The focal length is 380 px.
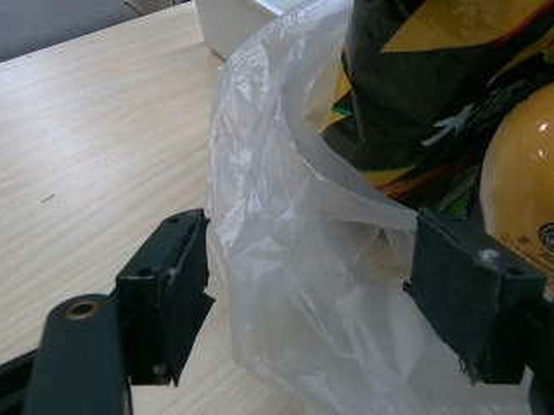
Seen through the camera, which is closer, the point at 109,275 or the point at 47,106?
the point at 109,275

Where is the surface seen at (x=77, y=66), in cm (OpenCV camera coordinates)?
(-18.8, -13.3, 35.3)

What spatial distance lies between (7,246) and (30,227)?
0.64 inches

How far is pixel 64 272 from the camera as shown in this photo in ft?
0.71

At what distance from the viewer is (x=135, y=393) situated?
0.572 ft

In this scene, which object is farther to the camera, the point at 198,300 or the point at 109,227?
the point at 109,227

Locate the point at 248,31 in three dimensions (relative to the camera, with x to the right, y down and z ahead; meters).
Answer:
(-0.022, -0.133, 0.285)

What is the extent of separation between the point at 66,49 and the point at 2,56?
1581 millimetres

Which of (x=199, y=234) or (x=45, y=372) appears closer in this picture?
(x=45, y=372)

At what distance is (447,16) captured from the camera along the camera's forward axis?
0.10 m

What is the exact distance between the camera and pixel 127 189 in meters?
0.26

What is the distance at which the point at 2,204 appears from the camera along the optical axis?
0.813 ft

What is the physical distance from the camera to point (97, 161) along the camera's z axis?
27.2 centimetres

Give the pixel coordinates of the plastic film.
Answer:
(293, 242)

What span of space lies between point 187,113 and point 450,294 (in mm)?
269

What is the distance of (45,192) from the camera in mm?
254

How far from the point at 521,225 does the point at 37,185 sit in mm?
281

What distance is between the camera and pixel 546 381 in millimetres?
62
